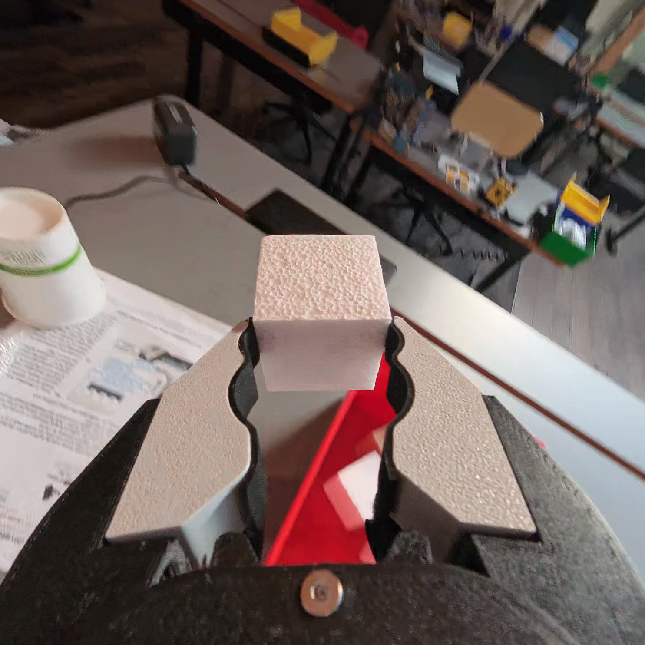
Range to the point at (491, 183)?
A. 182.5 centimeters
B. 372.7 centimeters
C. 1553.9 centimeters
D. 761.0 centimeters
A
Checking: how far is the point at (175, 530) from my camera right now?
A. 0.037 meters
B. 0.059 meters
B
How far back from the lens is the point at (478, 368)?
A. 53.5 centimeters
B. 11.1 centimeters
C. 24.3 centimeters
A
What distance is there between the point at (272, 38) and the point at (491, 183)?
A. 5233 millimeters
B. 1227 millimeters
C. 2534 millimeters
B
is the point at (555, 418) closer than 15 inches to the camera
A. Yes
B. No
B
